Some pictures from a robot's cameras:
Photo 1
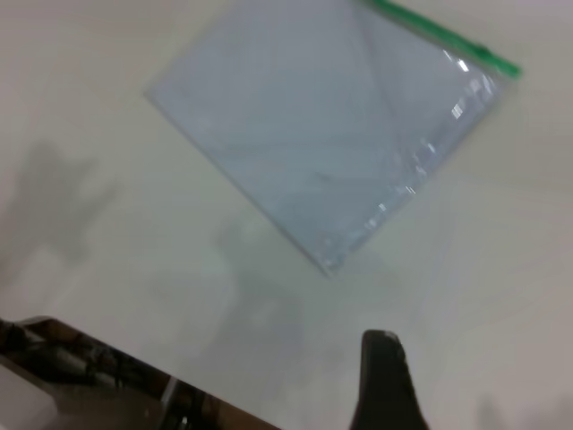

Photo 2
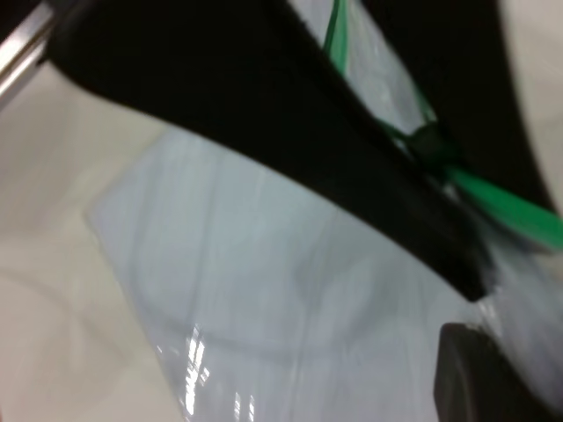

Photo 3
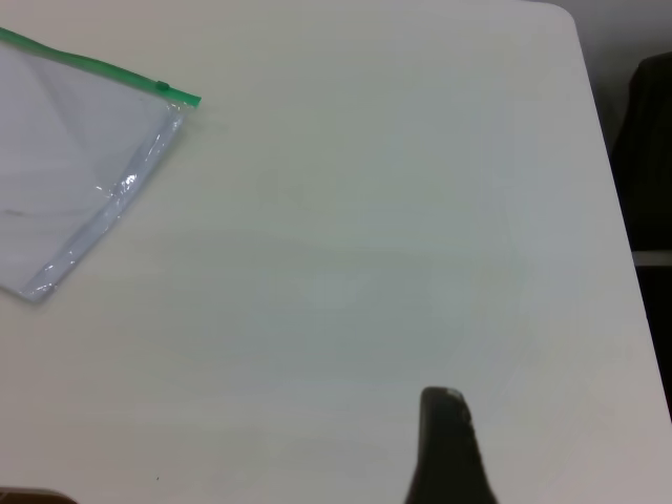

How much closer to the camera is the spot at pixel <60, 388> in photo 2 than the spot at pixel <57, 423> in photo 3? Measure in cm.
12.4
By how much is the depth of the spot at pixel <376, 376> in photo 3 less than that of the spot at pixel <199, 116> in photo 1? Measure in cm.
9.5
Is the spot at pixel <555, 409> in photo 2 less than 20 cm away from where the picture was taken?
Yes.
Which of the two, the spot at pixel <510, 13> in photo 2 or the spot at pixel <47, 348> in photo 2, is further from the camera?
spot at pixel <47, 348> in photo 2
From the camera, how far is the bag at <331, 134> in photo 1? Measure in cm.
52.0
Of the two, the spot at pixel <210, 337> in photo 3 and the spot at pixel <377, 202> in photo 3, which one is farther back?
spot at pixel <377, 202> in photo 3
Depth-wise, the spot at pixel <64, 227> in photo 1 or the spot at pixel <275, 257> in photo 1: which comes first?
spot at pixel <275, 257> in photo 1
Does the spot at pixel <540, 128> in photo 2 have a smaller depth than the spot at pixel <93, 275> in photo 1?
Yes.
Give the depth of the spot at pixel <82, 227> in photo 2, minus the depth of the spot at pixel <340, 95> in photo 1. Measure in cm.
-16.8
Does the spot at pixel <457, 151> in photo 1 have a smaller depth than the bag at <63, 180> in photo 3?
Yes.
